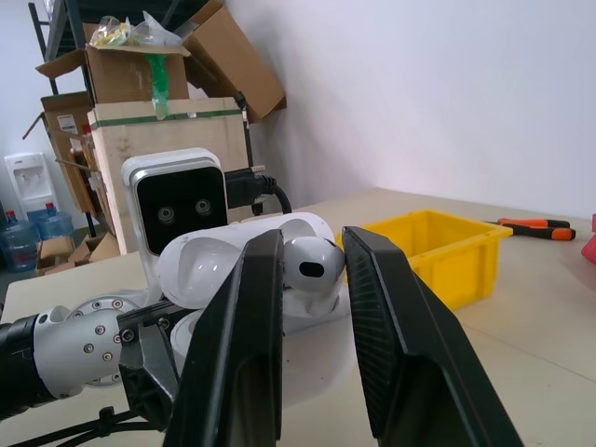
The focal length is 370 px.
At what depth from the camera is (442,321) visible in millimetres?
64

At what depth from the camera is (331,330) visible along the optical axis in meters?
0.107

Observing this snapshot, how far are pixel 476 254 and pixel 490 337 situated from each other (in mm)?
89

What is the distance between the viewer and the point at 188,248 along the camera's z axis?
10.5 cm

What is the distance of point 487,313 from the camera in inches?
16.04

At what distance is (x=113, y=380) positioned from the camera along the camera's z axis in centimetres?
24.6

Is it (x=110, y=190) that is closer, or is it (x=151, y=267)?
(x=151, y=267)

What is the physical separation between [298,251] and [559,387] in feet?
1.043

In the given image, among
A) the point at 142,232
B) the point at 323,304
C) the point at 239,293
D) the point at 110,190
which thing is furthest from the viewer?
the point at 110,190

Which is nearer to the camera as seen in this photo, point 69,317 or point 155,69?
point 69,317

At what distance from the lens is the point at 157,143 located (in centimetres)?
106.2

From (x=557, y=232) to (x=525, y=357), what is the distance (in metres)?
0.342

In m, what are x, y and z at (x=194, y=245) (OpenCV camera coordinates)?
(-0.028, 0.007, 0.106)

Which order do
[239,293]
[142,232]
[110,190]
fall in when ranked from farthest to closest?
[110,190] > [142,232] > [239,293]

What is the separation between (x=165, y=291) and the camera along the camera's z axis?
0.105 meters

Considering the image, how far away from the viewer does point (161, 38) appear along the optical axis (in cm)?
100.7

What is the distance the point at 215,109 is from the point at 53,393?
3.365 ft

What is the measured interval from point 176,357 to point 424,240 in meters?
0.466

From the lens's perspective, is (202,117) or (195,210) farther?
(202,117)

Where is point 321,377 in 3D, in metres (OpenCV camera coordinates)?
(0.009, 0.046, 0.109)

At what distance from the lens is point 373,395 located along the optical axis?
69 millimetres

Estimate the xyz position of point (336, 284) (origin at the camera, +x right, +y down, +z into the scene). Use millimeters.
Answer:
(12, 17, 98)

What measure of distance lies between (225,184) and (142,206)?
0.046 m
